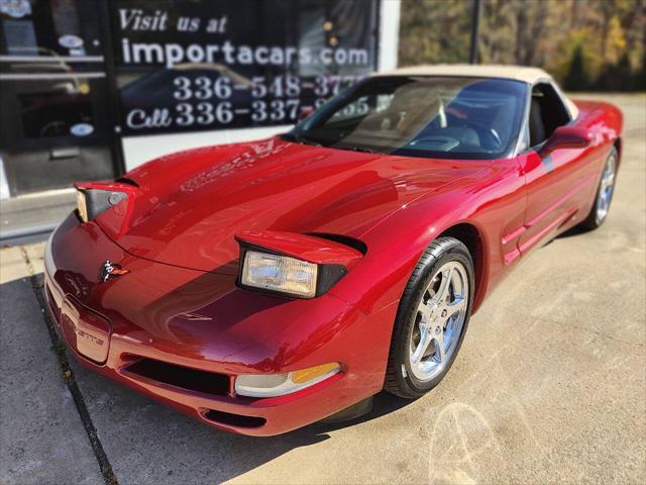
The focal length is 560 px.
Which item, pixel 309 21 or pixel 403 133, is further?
pixel 309 21

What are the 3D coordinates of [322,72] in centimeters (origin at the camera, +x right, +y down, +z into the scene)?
(-1, -212, 692)

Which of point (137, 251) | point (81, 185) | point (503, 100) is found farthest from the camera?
point (503, 100)

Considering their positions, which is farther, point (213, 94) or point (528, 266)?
point (213, 94)

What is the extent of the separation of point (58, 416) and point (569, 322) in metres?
2.57

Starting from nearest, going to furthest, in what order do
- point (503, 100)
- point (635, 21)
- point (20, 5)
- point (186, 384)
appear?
point (186, 384)
point (503, 100)
point (20, 5)
point (635, 21)

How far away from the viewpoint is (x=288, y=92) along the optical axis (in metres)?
6.70

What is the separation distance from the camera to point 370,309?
1.94 metres

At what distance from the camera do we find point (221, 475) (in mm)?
1988

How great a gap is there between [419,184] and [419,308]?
55cm

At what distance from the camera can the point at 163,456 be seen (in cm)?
207

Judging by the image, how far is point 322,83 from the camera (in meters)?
6.96

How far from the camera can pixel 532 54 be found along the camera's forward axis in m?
22.3

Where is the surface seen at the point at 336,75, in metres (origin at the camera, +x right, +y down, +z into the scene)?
(0.17, -2.12, 7.07)

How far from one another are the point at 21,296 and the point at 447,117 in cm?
270

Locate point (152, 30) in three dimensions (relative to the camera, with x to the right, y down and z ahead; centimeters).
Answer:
(-171, -213, 559)

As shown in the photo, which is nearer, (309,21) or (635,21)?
(309,21)

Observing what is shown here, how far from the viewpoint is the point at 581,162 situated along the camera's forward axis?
360cm

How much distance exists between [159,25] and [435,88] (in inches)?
133

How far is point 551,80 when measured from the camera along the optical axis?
3.82 meters

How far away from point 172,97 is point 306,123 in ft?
9.17

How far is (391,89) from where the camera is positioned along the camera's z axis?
145 inches

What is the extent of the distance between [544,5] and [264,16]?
19.2m
